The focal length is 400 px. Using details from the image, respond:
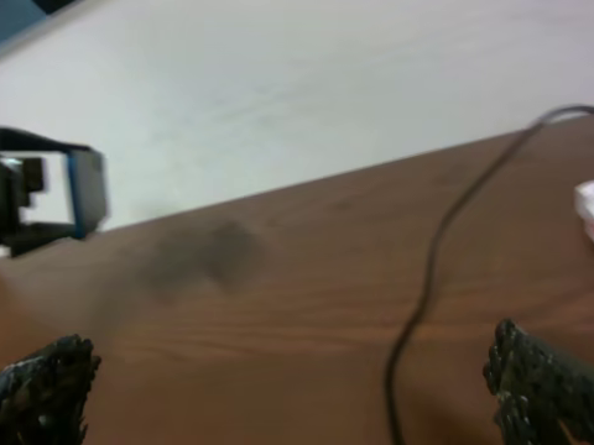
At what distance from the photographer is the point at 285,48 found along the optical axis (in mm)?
550

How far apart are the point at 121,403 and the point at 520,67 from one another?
598 millimetres

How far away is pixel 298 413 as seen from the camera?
302 millimetres

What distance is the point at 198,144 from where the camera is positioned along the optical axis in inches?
25.78

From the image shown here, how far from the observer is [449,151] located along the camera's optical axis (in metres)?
0.572

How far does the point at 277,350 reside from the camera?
36.4 cm

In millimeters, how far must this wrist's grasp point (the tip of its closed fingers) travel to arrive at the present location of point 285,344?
283

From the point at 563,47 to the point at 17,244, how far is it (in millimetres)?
635

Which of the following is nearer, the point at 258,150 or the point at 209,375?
the point at 209,375

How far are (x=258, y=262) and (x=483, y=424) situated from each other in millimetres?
308

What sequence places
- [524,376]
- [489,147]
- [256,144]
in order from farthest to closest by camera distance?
[256,144], [489,147], [524,376]

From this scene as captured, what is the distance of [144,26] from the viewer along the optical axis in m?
0.568

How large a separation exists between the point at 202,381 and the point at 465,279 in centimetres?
25.3

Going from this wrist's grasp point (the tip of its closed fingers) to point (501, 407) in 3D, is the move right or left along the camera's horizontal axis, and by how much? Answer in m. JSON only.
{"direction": "right", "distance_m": 0.050}

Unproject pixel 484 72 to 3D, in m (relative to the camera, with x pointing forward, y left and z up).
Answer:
(0.524, -0.241, 0.194)

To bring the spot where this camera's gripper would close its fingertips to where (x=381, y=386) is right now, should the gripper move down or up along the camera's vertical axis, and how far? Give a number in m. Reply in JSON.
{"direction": "down", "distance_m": 0.086}

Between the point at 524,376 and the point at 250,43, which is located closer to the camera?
the point at 524,376

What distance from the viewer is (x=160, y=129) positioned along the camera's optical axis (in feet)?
2.146

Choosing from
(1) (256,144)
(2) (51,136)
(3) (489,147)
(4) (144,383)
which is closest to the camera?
(4) (144,383)

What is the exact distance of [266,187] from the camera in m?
0.676

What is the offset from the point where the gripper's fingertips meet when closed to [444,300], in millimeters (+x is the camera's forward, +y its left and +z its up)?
(251, -129, -32)

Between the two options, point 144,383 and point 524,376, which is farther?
point 144,383

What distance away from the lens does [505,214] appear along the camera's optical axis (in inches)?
16.30

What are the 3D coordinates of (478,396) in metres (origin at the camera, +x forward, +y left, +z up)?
(0.268, -0.119, -0.114)

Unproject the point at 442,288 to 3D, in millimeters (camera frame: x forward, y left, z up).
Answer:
(359, -127, -58)

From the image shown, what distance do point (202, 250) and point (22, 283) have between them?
0.415m

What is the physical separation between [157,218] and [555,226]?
0.634m
